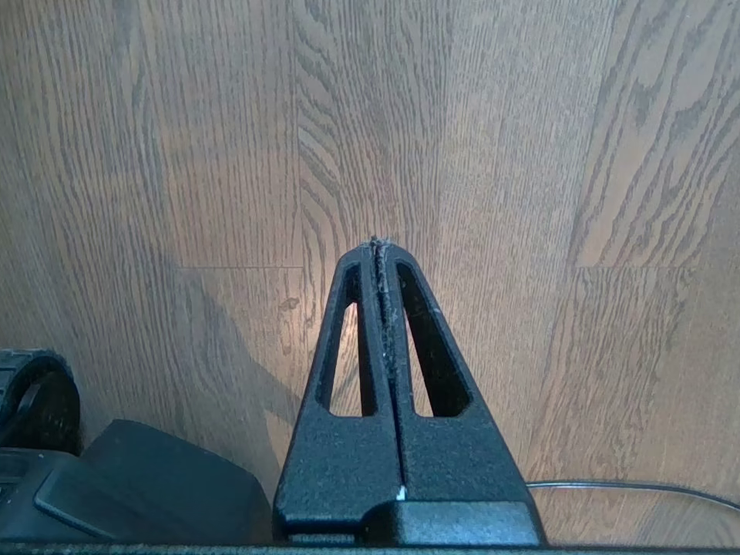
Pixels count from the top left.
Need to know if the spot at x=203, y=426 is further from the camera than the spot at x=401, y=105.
yes
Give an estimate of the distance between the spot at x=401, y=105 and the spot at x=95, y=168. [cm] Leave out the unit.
27.8
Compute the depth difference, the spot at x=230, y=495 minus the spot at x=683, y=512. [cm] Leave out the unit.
-11.5
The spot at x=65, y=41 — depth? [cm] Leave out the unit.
38.7
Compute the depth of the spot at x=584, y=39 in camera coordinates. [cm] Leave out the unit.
40.2
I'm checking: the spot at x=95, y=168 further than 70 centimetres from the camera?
no
